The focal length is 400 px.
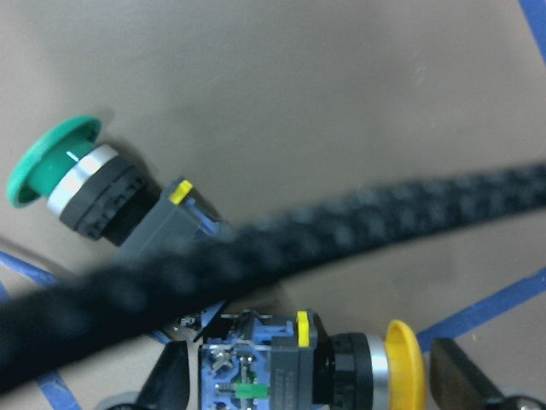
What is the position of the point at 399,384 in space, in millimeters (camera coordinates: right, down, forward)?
(42, 61, 135)

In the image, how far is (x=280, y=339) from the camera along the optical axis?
136 millimetres

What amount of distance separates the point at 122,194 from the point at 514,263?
0.16m

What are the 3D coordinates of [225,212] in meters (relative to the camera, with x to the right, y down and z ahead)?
(-0.020, 0.002, 0.159)

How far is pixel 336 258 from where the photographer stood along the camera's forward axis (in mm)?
164

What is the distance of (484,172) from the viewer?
164mm

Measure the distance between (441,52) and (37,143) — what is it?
149mm

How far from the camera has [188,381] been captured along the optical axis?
0.15 m

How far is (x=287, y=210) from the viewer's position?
16.1 centimetres

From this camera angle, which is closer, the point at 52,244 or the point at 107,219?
the point at 107,219

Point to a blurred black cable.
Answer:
[384, 213]

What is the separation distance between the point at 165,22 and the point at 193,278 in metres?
0.10

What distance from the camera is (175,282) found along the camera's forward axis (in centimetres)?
13.4

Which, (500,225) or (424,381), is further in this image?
(500,225)

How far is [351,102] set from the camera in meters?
0.16

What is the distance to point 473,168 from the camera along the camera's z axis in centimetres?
16.4

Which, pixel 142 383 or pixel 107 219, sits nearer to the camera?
pixel 107 219

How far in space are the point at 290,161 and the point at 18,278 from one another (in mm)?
117
